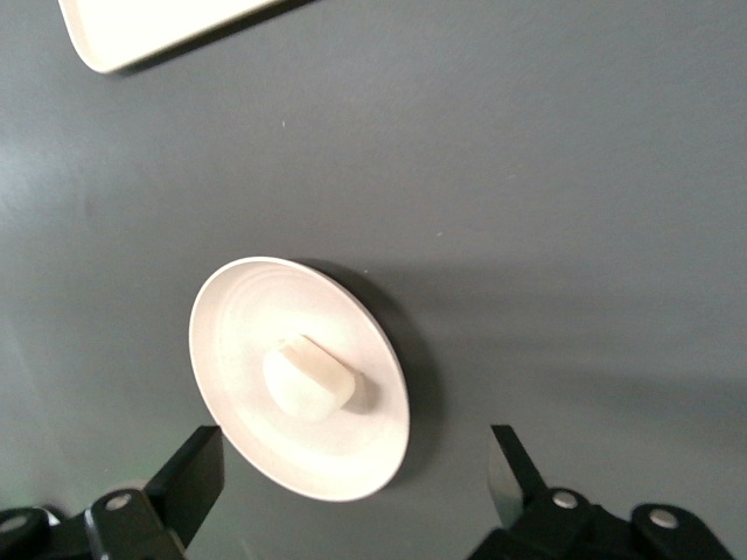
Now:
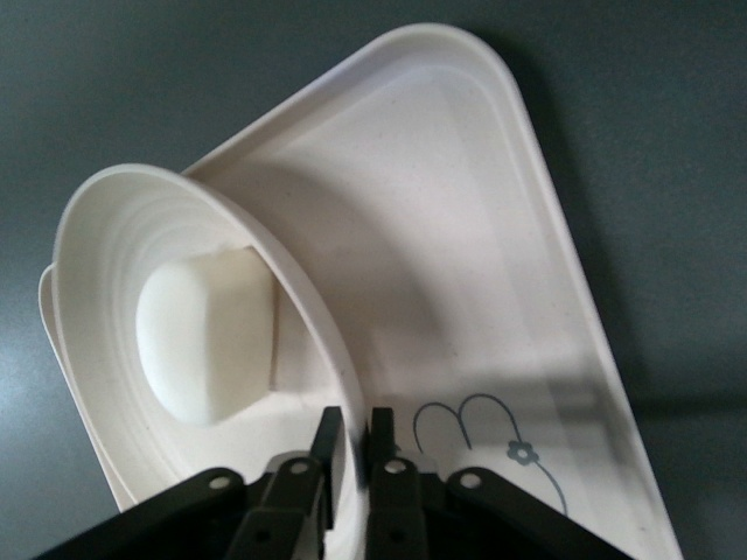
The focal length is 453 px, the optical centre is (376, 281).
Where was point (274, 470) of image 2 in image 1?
on the gripper
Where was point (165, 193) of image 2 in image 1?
out of view
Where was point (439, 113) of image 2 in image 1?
out of view
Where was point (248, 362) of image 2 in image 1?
out of view
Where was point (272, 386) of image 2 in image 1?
out of view
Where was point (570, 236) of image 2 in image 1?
out of view
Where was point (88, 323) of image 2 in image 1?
out of view
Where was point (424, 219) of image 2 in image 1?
out of view
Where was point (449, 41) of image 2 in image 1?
out of view
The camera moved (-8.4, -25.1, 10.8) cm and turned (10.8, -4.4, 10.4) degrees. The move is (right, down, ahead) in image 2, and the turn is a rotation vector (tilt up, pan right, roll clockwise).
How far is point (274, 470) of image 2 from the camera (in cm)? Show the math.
Same point in image 1: it moves with the camera, so can't triangulate
Depth by eye ≈ 11.9 cm
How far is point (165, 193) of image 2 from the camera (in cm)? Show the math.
Same point in image 1: out of view, so can't triangulate
Depth by eye ≈ 18.8 cm
